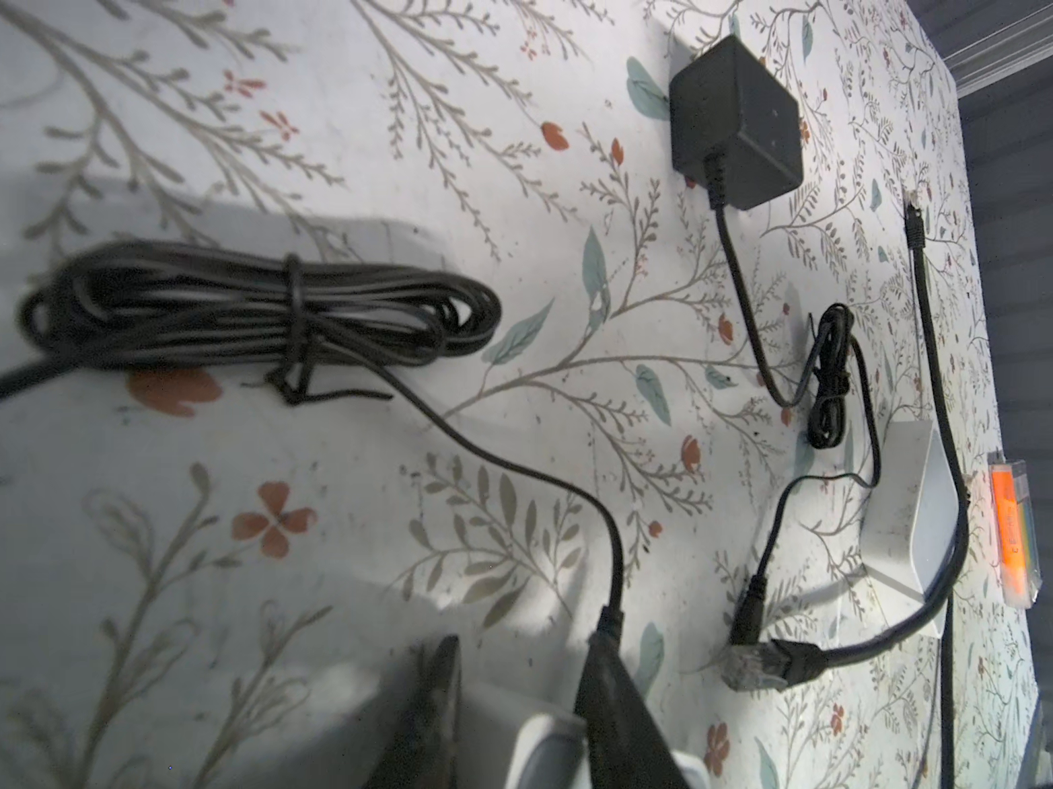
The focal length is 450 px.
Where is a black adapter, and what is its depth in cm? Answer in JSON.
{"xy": [735, 116], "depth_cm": 14.8}
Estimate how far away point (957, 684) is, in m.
0.34
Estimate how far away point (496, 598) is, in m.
0.11
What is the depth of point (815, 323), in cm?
23.6
